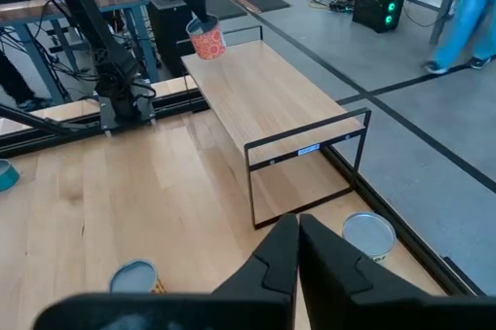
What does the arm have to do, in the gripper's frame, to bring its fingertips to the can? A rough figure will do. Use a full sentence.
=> For the tool tip to get to the can, move it 124 mm to the right, 166 mm down and 258 mm forward.
